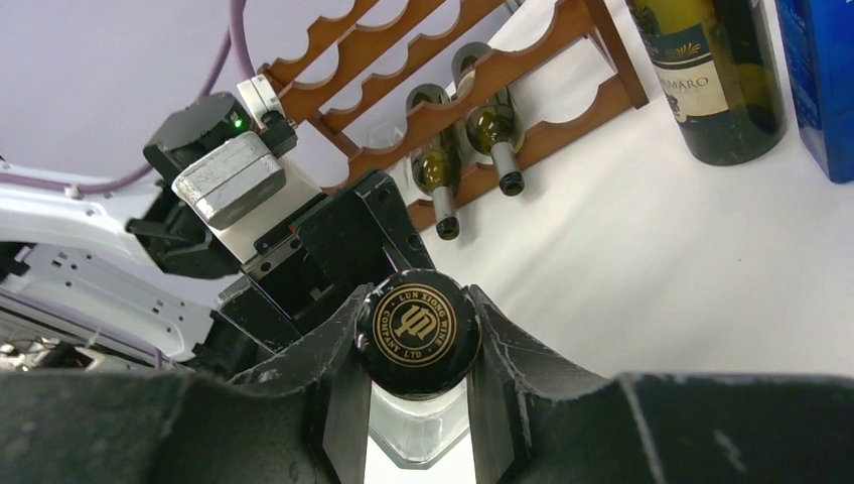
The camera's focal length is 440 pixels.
Input: How far across, left or right, is the wine rack seen at (582, 20) from the jaws, in millimetres? Digits only. Use signs: + is left.
Output: -156
Input: Relative to my fingertips, how far to the side is the blue bottle seen at (817, 101), in millimetres? Digits only. Count left as positive.
Output: -252
Input: how far do I still have to push forward to be even with the blue bottle seen at (817, 101)
[millimetres] Digits only.
Output: 163
